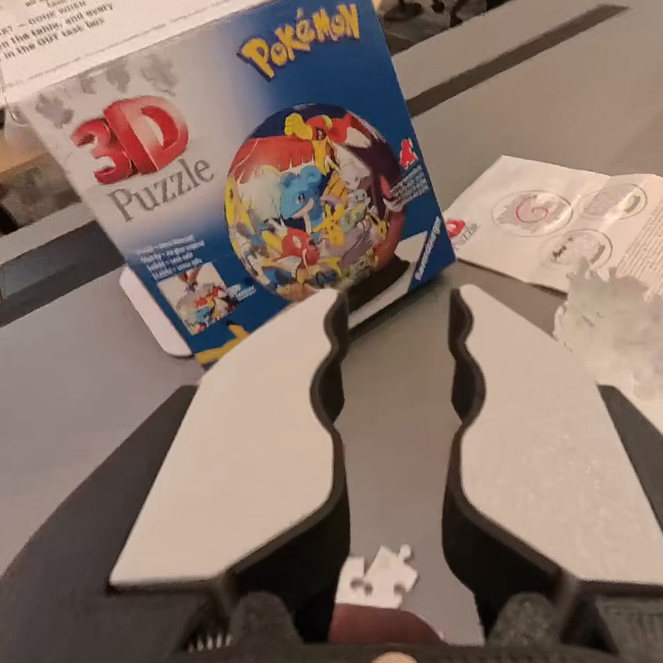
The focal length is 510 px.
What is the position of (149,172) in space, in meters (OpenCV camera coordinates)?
(-0.090, -0.083, 0.278)

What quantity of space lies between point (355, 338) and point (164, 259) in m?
0.14

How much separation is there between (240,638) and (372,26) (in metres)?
0.32

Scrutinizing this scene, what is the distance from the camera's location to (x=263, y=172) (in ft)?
0.98

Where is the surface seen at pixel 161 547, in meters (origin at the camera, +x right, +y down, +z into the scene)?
(-0.021, 0.028, 0.069)

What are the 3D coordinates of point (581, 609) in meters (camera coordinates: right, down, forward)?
(0.030, 0.033, 0.057)

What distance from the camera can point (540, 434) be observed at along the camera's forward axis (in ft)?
0.26

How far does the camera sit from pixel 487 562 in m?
0.07

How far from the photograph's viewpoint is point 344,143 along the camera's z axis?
312mm

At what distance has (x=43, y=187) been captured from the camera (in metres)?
2.55

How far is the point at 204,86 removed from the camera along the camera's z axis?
10.83 inches

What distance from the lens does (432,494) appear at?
0.27 metres

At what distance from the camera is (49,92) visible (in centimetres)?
25.3

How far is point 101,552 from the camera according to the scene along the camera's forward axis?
0.228 ft
